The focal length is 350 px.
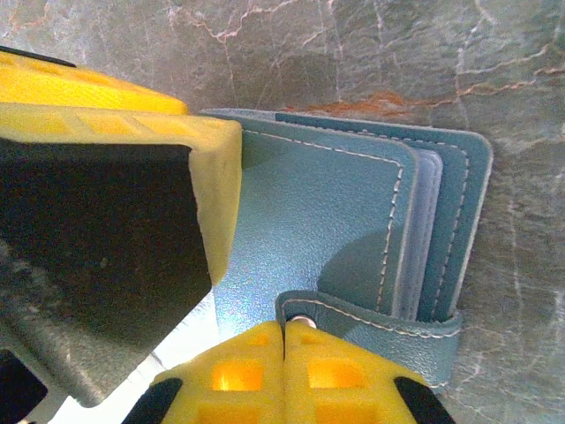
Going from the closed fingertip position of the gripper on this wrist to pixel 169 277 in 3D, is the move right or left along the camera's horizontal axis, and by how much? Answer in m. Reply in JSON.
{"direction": "left", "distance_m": 0.024}

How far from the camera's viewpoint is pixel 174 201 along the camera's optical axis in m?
0.062

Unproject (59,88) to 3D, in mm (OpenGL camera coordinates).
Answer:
(-59, 31, -89)

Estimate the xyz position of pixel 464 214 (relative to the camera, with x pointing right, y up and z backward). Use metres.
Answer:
(0.039, -0.001, -0.075)

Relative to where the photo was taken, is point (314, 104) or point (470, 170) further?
point (314, 104)

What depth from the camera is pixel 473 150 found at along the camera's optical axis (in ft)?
0.233

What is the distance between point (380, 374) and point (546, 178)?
0.051 m

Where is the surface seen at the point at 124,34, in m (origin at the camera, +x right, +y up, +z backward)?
(-0.066, 0.071, -0.139)

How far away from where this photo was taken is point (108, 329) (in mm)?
63

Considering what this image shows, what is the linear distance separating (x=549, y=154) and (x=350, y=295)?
0.171ft

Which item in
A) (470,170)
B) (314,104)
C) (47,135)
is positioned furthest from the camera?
(314,104)

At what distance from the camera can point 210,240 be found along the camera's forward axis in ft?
0.240

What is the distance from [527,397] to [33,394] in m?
0.112

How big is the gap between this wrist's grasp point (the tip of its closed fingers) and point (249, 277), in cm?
2.6

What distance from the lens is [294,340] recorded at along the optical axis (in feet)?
0.260

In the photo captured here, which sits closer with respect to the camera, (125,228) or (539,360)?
(125,228)

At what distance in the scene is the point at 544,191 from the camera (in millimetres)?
70

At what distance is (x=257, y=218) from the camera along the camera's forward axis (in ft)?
0.330

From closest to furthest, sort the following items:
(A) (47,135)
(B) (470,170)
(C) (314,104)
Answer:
(A) (47,135) → (B) (470,170) → (C) (314,104)

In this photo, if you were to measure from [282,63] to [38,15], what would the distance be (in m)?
0.163

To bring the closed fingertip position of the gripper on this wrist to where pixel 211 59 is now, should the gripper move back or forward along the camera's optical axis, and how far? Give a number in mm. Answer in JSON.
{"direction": "forward", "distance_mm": 21}

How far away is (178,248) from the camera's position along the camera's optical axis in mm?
67

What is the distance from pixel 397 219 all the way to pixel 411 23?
43mm

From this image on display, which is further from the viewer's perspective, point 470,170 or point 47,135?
point 470,170

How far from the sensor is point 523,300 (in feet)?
0.258

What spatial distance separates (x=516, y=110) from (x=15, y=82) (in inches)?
4.43

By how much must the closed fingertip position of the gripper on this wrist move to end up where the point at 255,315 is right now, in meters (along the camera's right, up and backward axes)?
(-0.011, -0.001, -0.024)
